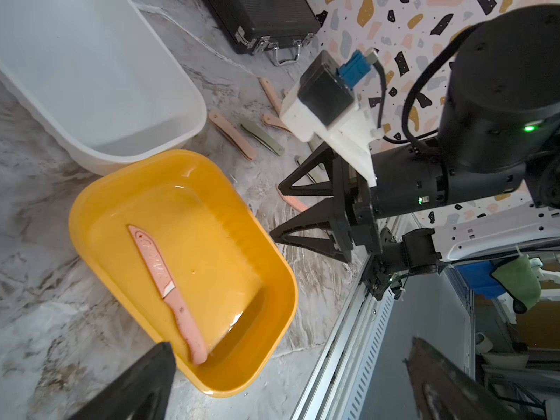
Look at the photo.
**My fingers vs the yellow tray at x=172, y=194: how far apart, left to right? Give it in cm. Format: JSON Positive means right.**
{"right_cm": -15.6}

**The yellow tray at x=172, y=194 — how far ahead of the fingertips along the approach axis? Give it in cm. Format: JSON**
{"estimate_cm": 22.9}

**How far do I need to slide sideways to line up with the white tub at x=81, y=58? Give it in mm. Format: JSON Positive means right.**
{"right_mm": -257}

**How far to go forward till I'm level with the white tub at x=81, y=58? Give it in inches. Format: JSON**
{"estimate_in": 11.0}

